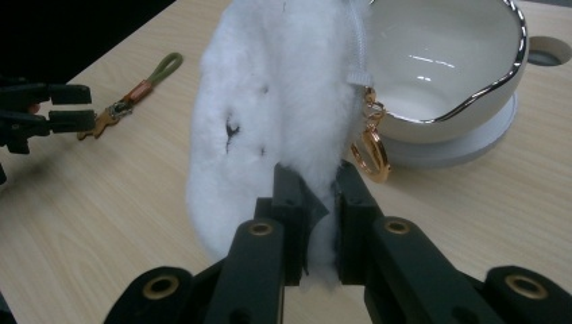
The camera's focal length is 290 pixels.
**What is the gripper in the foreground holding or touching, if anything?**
Its jaws are closed on the lower part of a fluffy white item.

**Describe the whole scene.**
A light wooden table is seen from above, with dark gripper jaws in the foreground and part of another dark gripper at the left edge. A fluffy white item with a gold clasp is in the middle, next to a white bowl with a shiny wavy rim. A small strap with a green loop and a metal clip lies on the left side of the table.

**Quick check: how far is the spot at pixel x=389, y=234 from the fluffy white toy at x=270, y=115 (cm)? Reply in plain English.**
It comes to 7.3 cm.

**Let me know how far beyond the spot at pixel x=205, y=153 the spot at pixel x=139, y=159 sits along the viewing direction. Measure in cm. Reply in plain English.**
I'd say 17.3 cm.

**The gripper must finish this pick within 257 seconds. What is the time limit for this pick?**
257 seconds

**Between the fluffy white toy at x=270, y=115 and the spot at pixel x=389, y=234, which is further from where the shot was taken? Reply in plain English.**
My answer is the fluffy white toy at x=270, y=115.

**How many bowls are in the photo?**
There is one bowl.

